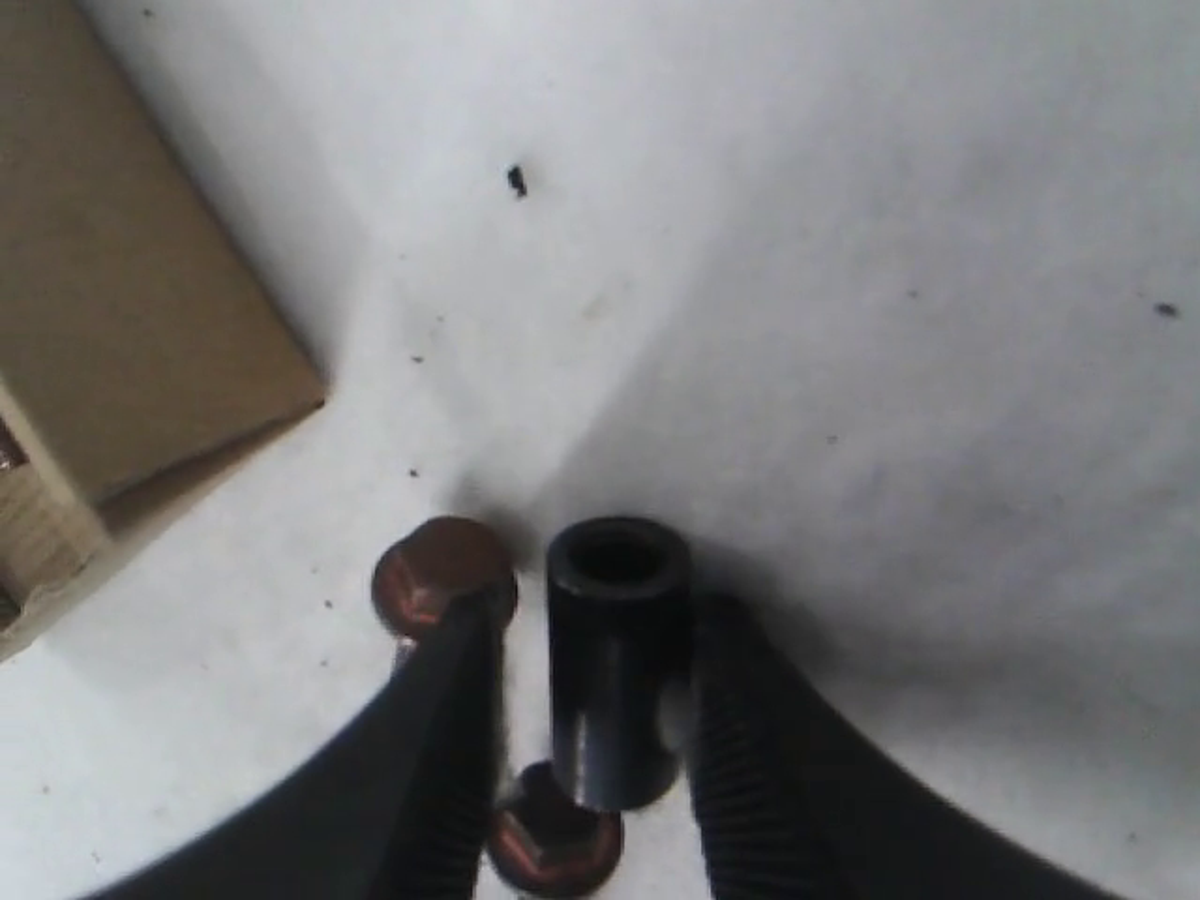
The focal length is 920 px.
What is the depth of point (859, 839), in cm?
6.8
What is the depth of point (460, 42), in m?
0.109
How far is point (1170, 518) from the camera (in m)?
0.088
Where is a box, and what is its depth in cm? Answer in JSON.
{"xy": [147, 355], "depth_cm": 12.0}
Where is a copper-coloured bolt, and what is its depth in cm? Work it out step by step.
Location: (452, 557)
Edge pixels: (372, 590), (511, 561)
Apparent size = √((511 − 372)² + (590 − 561)²) = 142 px
True size ≈ 2.0 cm
Depth = focal length × true size / apparent size = 920 × 2.0 / 142 = 13.0 cm
